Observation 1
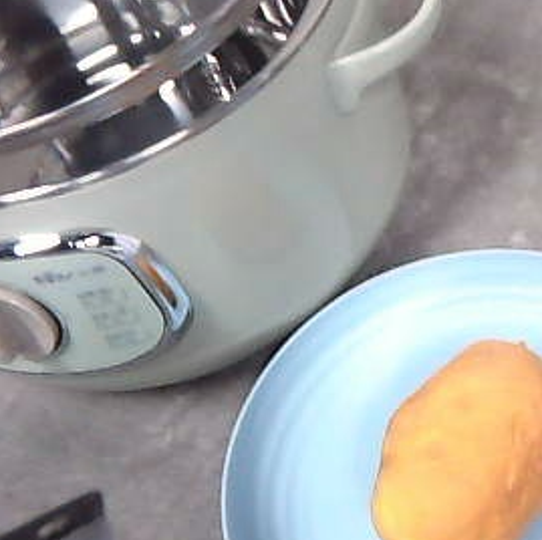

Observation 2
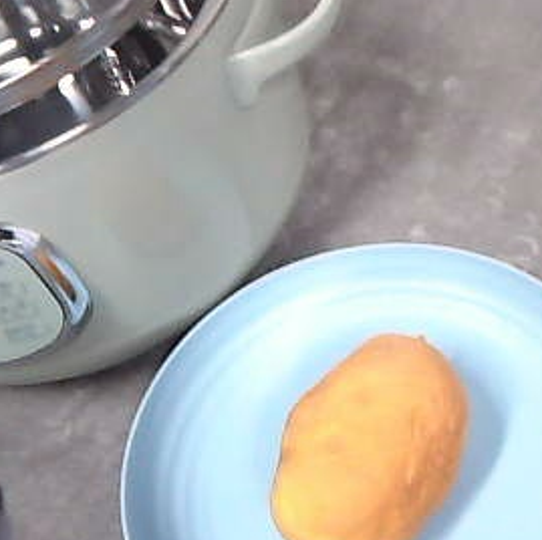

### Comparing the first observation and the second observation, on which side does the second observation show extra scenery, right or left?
right

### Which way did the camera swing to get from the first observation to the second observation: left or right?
right

